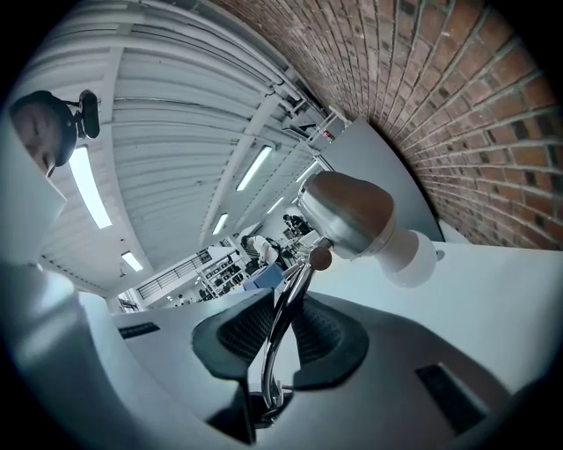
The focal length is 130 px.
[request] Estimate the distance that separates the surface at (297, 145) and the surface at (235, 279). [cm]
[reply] It's about 479.1 centimeters.
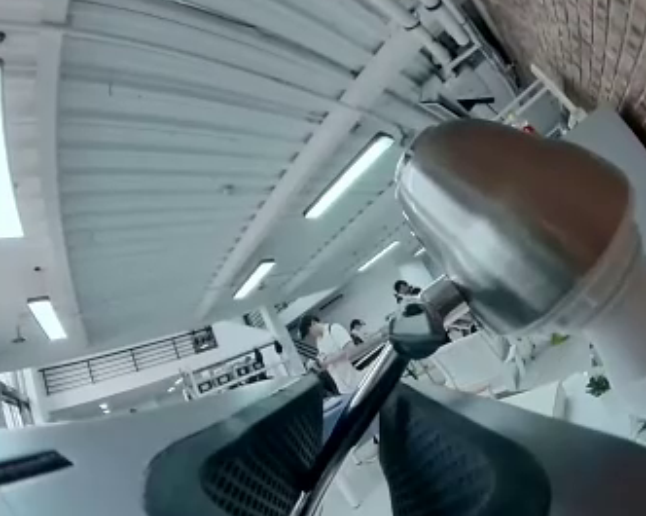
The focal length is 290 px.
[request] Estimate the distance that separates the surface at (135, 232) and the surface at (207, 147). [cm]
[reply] It's about 120.4 centimeters.
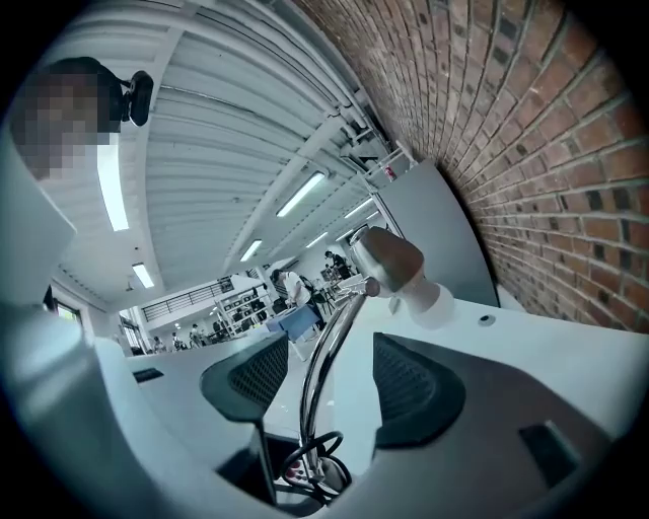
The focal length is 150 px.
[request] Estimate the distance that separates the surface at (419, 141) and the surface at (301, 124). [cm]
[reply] It's about 148.7 centimeters.
